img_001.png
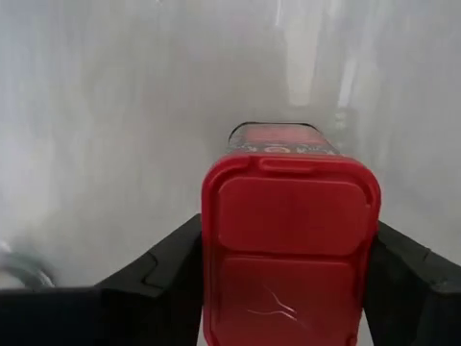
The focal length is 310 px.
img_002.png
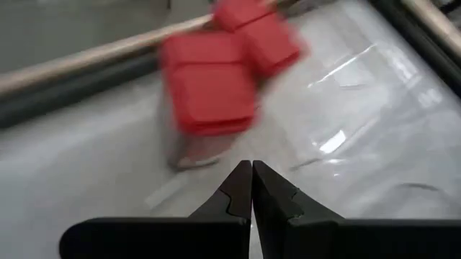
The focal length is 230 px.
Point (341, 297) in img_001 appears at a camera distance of 8.4 cm.
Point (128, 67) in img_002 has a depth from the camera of 20.6 cm.
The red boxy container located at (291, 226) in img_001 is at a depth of 7.9 cm.
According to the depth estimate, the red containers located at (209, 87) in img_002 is 11.8 cm from the camera.
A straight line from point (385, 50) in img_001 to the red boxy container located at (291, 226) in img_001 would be 11.5 cm long.
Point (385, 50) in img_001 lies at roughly 14.6 cm from the camera.
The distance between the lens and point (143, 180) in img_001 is 17.5 cm.
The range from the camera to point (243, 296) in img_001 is 8.5 cm.
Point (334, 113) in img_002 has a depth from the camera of 27.0 cm.
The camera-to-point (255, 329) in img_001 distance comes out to 8.8 cm.
